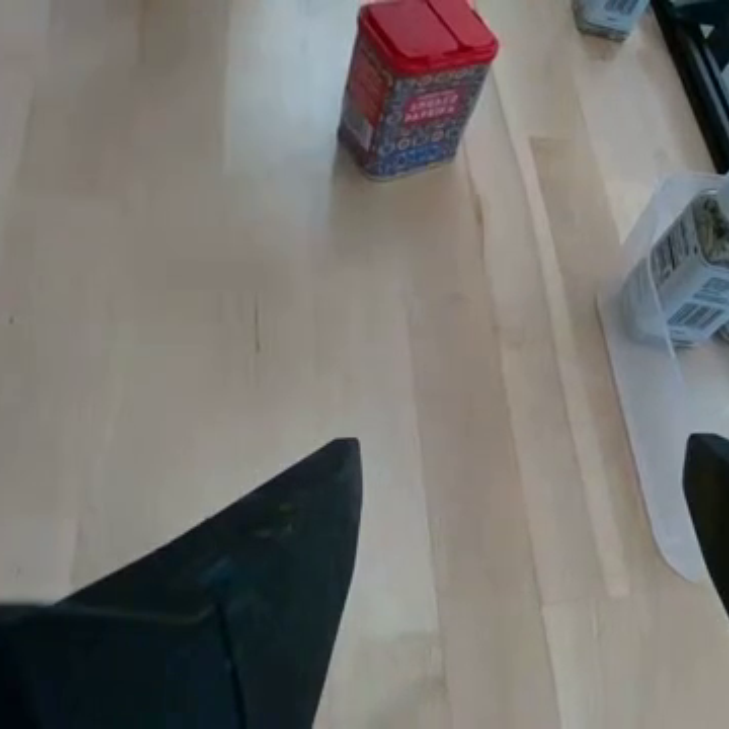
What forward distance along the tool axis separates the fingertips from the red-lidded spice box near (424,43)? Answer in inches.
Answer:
10.0 inches
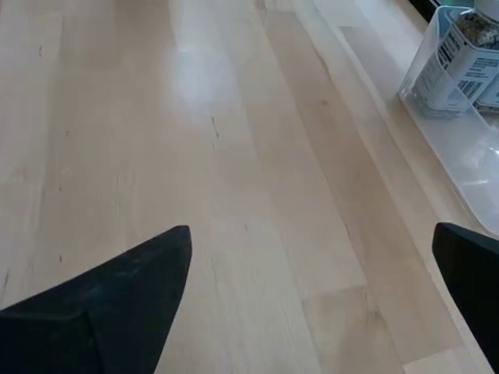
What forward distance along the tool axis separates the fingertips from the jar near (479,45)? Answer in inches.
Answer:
7.5 inches
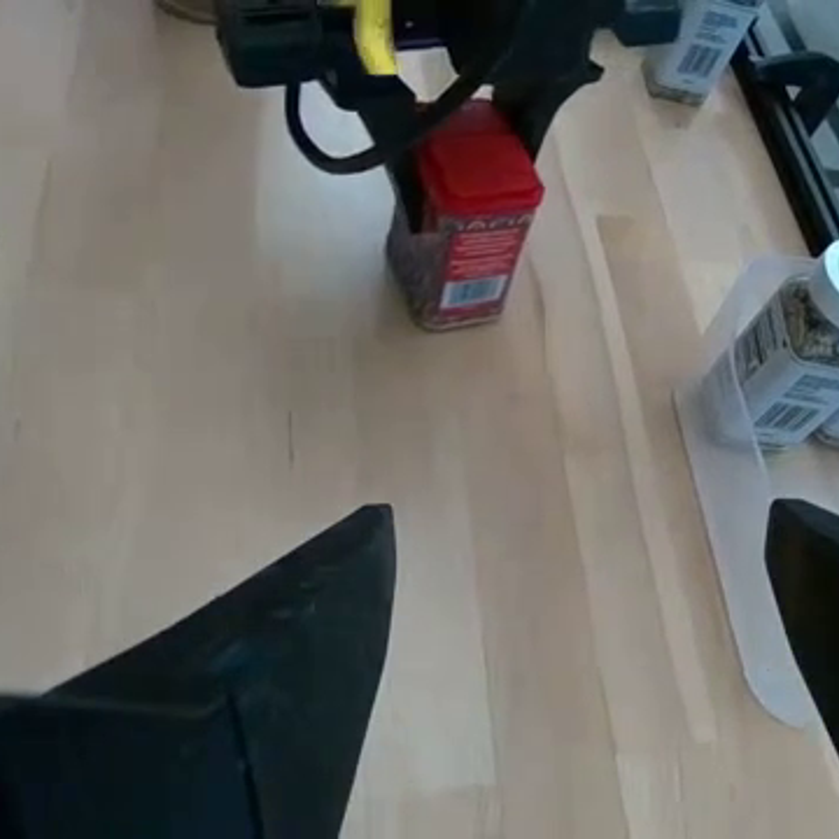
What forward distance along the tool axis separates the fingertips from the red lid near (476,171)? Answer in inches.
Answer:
8.9 inches
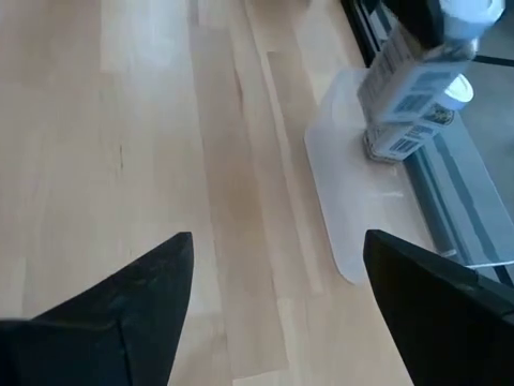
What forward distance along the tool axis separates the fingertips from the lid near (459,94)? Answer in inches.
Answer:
8.9 inches
